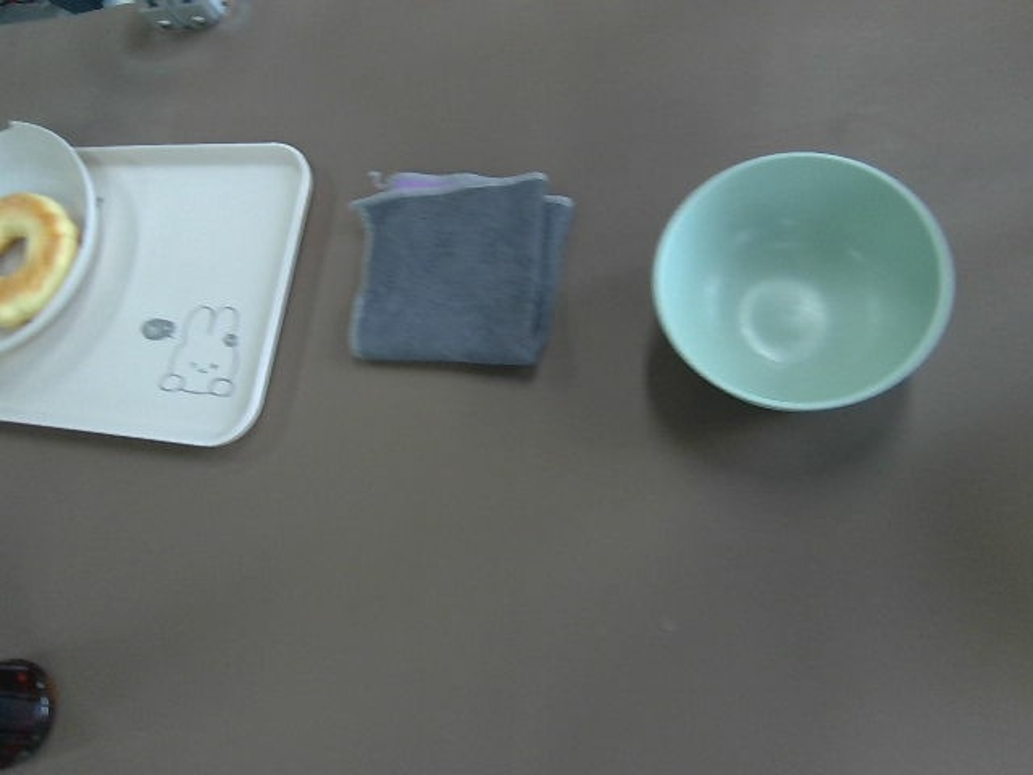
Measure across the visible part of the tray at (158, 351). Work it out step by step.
Actual span ≈ 22.1 cm
Opposite edges: (119, 435), (184, 146)
Span in the image = √((184 - 119)² + (435 - 146)²) = 296 px
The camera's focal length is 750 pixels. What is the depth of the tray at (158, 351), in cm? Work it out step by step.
Depth = focal length × actual span / span in the image = 750 × 22.1 / 296 = 56.0 cm
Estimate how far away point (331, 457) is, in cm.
46.2
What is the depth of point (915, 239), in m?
0.356
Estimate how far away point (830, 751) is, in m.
0.349
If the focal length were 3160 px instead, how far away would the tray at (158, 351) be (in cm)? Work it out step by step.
Depth = focal length × actual span / span in the image = 3160 × 22.1 / 296 = 235.9 cm
